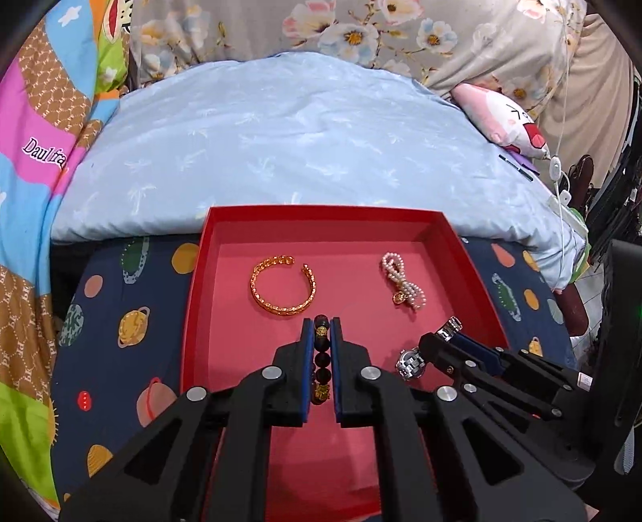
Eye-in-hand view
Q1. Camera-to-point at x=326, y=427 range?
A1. The distance between the lens and the point at x=326, y=427 is 15.1 cm.

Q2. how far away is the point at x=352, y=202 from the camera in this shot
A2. The range from the camera to the point at x=352, y=202 is 25.4 cm.

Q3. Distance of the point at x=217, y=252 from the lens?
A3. The camera is separated from the point at x=217, y=252 by 22.4 cm.

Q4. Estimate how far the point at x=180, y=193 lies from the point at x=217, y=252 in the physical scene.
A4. Measured point to point, the point at x=217, y=252 and the point at x=180, y=193 are 8.0 cm apart.

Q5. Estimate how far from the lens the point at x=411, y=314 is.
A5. The point at x=411, y=314 lies at roughly 21.9 cm from the camera.

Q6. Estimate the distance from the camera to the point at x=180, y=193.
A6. From where the picture was taken, the point at x=180, y=193 is about 22.4 cm away.

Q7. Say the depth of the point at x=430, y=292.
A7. The z-distance from the camera to the point at x=430, y=292 is 23.6 cm.

